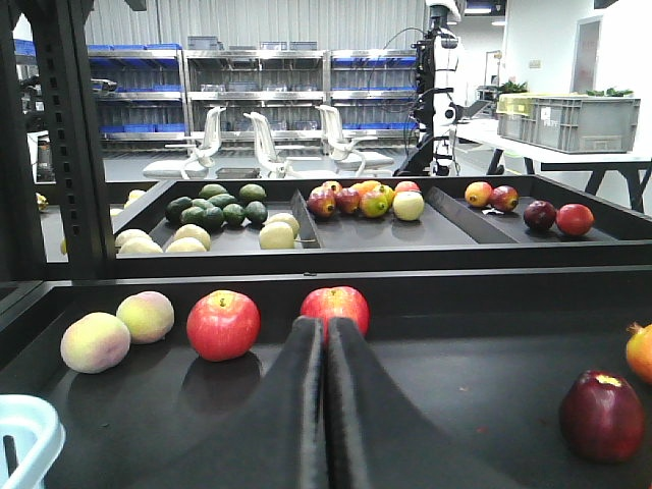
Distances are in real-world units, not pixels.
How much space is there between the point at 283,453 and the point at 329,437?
47mm

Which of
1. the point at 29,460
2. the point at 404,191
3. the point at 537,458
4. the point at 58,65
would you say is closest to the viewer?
the point at 29,460

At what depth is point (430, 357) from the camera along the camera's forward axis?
699 mm

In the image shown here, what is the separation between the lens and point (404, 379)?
644 mm

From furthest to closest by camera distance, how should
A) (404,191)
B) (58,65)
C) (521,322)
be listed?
(404,191), (521,322), (58,65)

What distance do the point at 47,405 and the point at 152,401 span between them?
0.274 meters

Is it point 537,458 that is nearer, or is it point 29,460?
point 29,460

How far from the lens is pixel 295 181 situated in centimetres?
159.1

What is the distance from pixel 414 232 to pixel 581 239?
0.383 metres

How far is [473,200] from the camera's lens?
1.459 metres

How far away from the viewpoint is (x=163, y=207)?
1.385 m

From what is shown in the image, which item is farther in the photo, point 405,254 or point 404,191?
point 404,191

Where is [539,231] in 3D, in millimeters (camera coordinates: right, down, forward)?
(533, 6, 1251)

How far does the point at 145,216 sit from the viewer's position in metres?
1.233

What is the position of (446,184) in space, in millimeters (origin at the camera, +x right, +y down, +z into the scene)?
(385, -139, 1581)

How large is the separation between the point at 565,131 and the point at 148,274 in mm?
1855

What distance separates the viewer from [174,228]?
1294 millimetres

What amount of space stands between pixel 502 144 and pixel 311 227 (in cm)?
165.9

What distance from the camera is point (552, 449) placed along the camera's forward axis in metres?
0.520

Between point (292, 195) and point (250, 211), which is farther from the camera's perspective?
point (292, 195)

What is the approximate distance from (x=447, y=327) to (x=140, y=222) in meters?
0.770

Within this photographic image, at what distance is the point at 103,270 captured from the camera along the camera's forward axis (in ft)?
2.731

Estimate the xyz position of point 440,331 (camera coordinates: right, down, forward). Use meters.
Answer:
(0.178, 0.157, 0.770)
